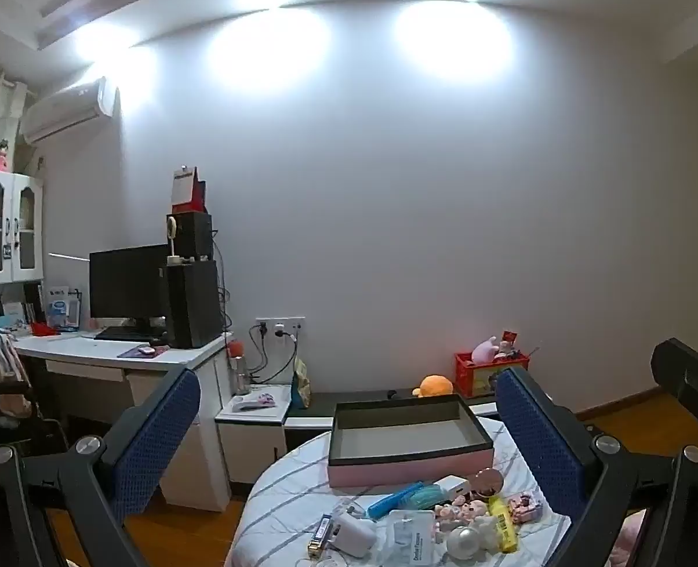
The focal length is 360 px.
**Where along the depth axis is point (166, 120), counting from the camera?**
about 1.66 meters

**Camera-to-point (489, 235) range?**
about 1.66 meters

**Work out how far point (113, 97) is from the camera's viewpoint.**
about 1.66 meters

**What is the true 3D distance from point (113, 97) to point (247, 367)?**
about 1.85 meters

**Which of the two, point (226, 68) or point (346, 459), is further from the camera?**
point (226, 68)

